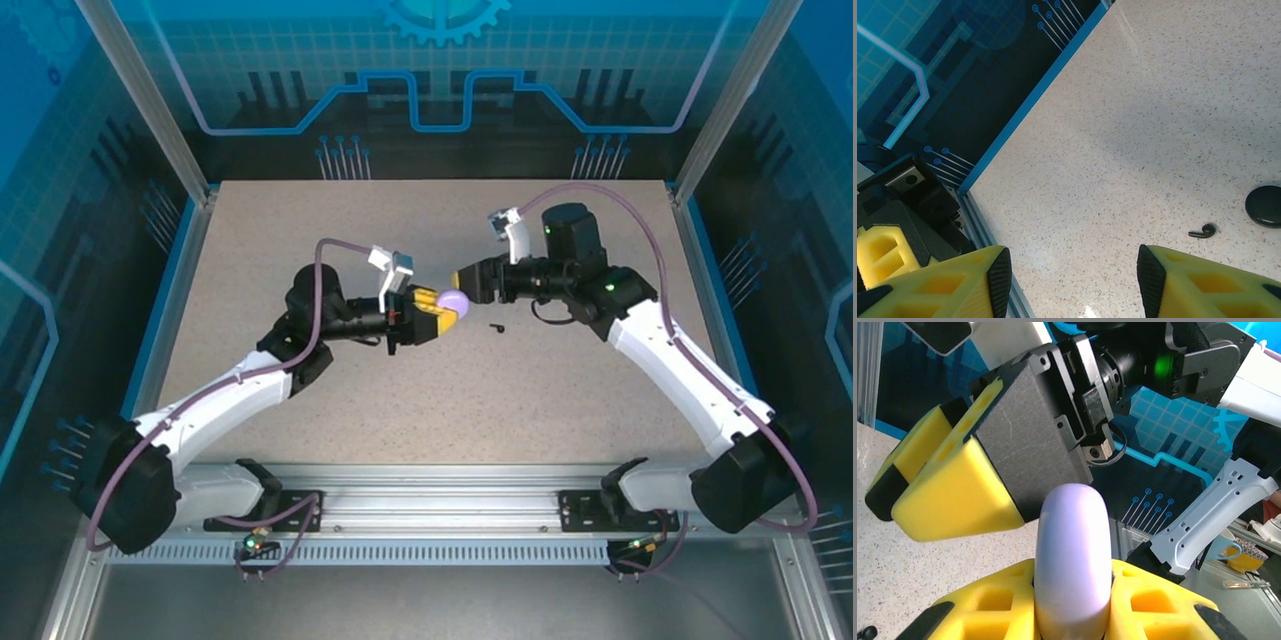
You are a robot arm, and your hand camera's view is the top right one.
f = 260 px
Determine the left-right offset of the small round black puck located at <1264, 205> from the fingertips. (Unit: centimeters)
21.7 right
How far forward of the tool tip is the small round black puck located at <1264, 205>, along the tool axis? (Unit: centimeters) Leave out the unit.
17.0
